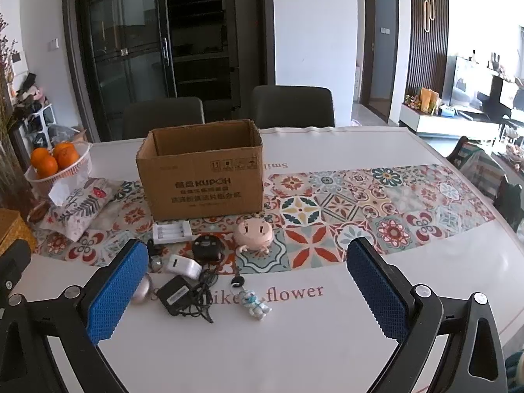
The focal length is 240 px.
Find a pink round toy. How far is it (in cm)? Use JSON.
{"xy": [252, 234], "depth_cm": 39.7}
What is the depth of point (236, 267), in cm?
38.2
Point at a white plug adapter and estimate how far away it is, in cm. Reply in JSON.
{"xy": [183, 266], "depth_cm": 33.3}
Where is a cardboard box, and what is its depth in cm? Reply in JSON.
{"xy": [196, 171], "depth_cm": 41.8}
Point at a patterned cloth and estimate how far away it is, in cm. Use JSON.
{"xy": [400, 208], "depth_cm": 46.9}
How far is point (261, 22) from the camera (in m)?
1.44
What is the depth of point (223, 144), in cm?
55.4
